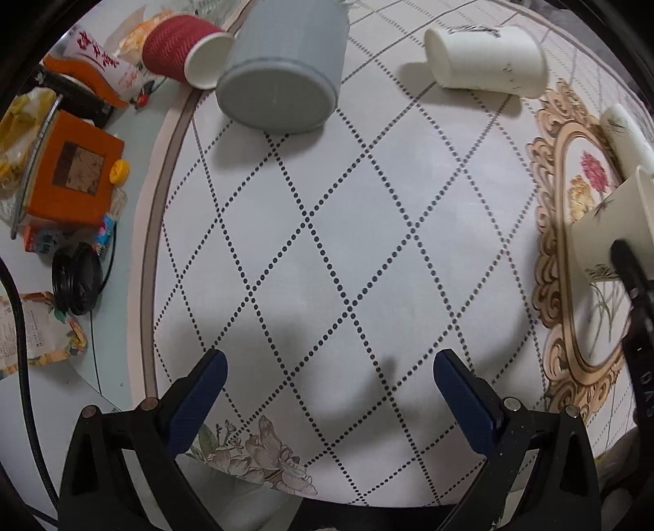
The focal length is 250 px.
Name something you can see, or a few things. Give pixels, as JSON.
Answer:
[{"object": "black round lid", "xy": [78, 277]}, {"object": "orange box", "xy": [74, 171]}, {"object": "held cup", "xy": [605, 237]}]

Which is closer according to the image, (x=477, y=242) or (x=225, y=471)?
(x=477, y=242)

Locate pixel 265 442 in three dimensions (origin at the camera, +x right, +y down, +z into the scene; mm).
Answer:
(-50, 130, 162)

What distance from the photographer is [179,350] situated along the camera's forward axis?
0.576 feet

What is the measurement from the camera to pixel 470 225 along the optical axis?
143mm

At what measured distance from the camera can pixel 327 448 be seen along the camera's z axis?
15.4 cm

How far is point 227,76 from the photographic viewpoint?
0.097 meters

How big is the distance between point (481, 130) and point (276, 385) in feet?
0.798

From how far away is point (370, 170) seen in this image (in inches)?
6.08

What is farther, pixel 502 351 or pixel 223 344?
pixel 223 344

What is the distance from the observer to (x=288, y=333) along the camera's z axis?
160 mm

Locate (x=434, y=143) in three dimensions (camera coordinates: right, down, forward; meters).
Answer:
(0.075, -0.094, 0.147)

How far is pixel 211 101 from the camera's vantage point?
17.9cm

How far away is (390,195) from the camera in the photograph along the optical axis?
0.499ft

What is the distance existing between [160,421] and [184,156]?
0.213 meters

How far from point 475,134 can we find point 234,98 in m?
0.169

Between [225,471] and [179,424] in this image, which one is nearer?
[179,424]

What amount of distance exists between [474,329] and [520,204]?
0.319 feet
